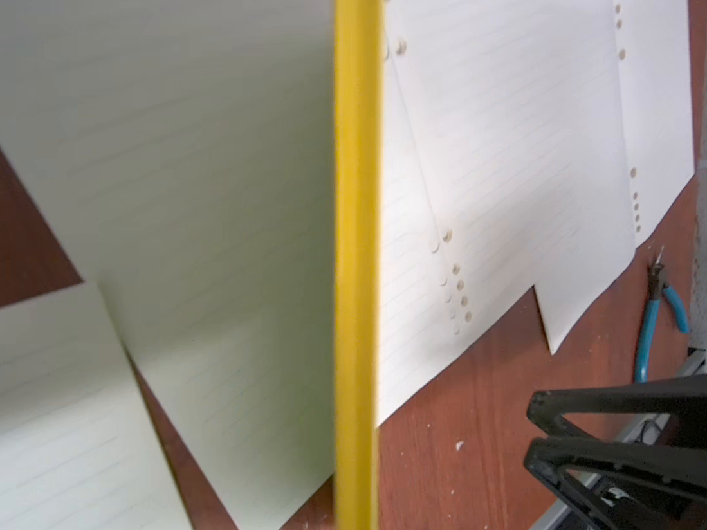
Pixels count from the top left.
Question: Check whether the distance from the camera to the surface at <699, 24> is below 0.27 m.
Answer: no

Question: Of the surface at <583, 359> and the surface at <408, 125>, which lies nearer to the camera?
Answer: surface at <408, 125>

Question: how far is it the surface at <699, 24> to the surface at <249, 426>
Report lengths in meters. Just the number.
Answer: 0.523

Question: Please tell me the depth of the surface at <80, 89> as seen from the camera. Report lengths in meters. Just the number.
Answer: 0.130

Question: The surface at <495, 443> — depth? Report lengths in meters. Just the number.
Answer: 0.271

